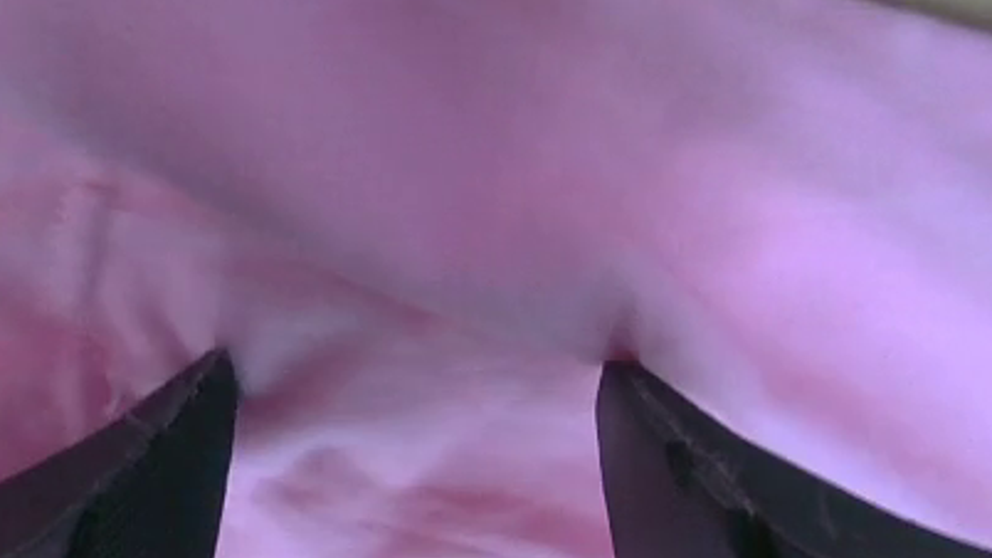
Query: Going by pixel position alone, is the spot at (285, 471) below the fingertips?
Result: yes
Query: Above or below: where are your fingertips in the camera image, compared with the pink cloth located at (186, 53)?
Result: below
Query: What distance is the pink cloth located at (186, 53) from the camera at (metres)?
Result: 0.130 meters
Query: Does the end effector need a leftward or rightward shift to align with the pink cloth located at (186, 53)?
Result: left
